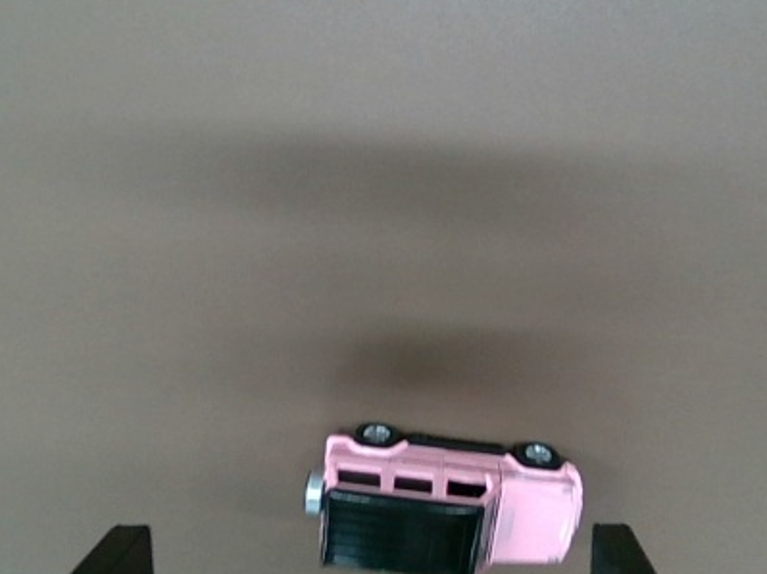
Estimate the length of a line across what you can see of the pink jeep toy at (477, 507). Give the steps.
True size ≈ 12.9 cm
Opposite edges: (306, 489), (579, 519)
Apparent size = √((579 - 306)² + (519 - 489)²) = 275 px
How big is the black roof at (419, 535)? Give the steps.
True size ≈ 7.0 cm
Opposite edges: (325, 525), (482, 543)
Apparent size = √((482 - 325)² + (543 - 525)²) = 158 px
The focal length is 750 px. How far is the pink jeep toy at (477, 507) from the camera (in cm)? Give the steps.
Depth = focal length × true size / apparent size = 750 × 12.9 / 275 = 35.2 cm
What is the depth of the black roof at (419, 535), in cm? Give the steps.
Depth = focal length × true size / apparent size = 750 × 7.0 / 158 = 33.2 cm
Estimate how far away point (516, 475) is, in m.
0.35
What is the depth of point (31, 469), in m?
0.39
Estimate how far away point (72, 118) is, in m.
0.33
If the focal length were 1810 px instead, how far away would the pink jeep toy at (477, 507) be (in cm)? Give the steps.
Depth = focal length × true size / apparent size = 1810 × 12.9 / 275 = 84.9 cm
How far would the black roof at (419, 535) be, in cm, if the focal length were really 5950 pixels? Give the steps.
Depth = focal length × true size / apparent size = 5950 × 7.0 / 158 = 263.6 cm
